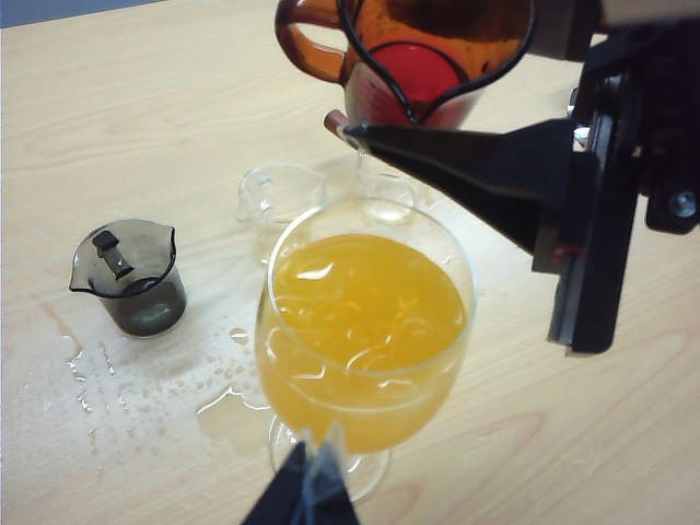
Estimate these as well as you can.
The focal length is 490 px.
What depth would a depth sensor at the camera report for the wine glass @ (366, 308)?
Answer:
Looking through the camera, the wine glass @ (366, 308) is about 16.9 centimetres away.
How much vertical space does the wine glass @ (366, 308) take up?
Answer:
In this pose, the height of the wine glass @ (366, 308) is 18.7 centimetres.
